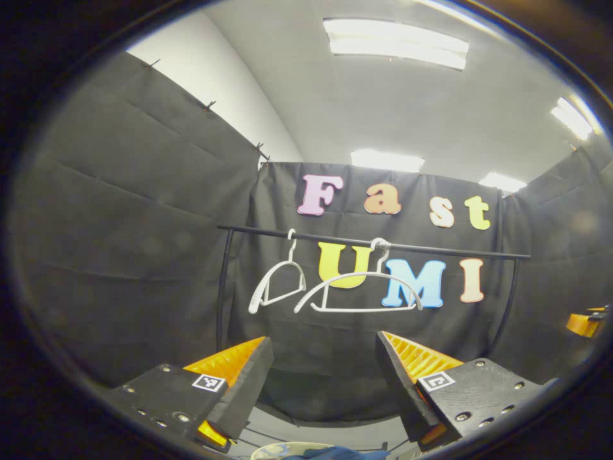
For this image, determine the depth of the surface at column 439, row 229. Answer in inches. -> ~39.2 inches
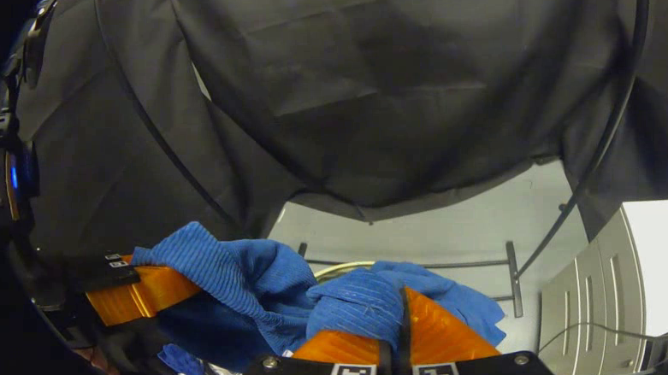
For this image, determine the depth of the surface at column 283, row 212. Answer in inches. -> ~54.9 inches
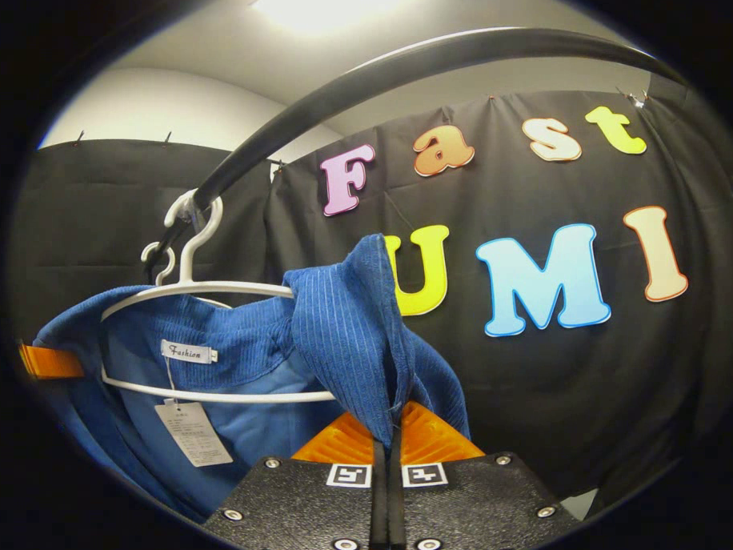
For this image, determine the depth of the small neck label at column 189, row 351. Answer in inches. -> ~6.6 inches
